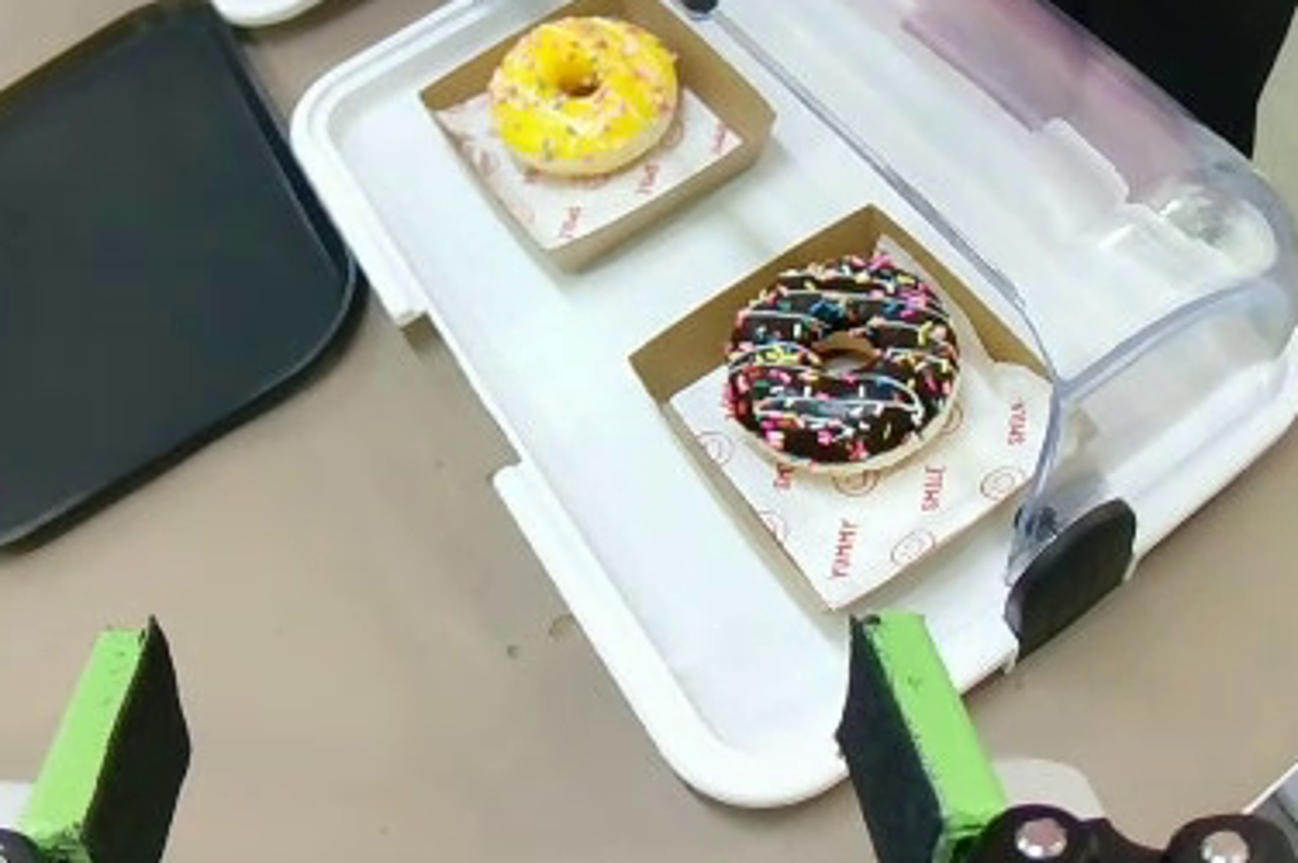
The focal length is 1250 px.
The true width of the donut at (847, 346) is 9.2 cm.
